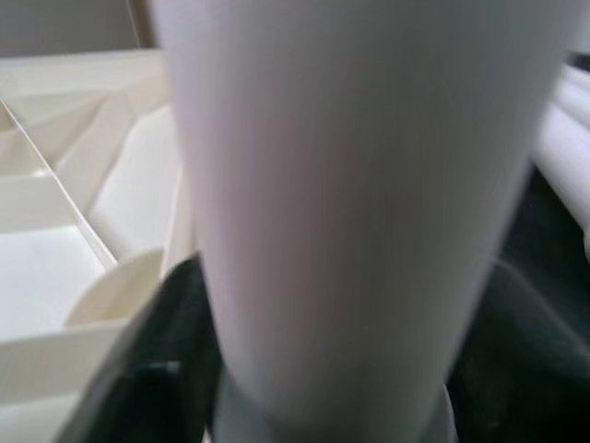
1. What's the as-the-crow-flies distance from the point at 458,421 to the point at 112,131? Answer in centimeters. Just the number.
30.3
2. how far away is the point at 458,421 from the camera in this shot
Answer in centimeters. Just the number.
6.3
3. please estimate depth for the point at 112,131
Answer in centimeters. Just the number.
29.0
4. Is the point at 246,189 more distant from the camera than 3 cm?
yes
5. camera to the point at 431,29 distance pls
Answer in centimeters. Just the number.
4.0
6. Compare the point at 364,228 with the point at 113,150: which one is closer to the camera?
point at 364,228
